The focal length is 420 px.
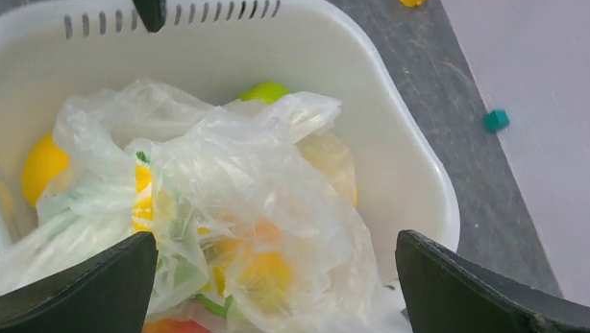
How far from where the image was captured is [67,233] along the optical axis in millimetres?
205

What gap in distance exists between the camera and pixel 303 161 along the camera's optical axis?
0.214 meters

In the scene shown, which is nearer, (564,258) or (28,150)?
(28,150)

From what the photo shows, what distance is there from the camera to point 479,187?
618 mm

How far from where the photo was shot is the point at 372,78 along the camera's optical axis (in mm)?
406

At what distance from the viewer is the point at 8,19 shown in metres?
0.258

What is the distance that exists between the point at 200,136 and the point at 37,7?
0.165 m

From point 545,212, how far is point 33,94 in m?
0.668

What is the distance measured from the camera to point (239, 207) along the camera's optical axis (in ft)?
0.655

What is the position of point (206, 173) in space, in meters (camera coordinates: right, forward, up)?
(-0.042, 0.197, -0.003)

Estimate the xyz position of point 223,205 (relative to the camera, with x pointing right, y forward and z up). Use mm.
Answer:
(-35, 199, -19)

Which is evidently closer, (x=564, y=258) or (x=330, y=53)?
(x=330, y=53)

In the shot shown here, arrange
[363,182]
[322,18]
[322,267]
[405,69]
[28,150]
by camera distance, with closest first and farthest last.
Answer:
[322,267]
[28,150]
[322,18]
[363,182]
[405,69]

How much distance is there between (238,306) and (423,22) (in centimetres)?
64.2

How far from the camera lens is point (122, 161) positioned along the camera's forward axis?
199mm

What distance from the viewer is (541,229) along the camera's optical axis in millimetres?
632

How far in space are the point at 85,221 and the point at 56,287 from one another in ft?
0.427
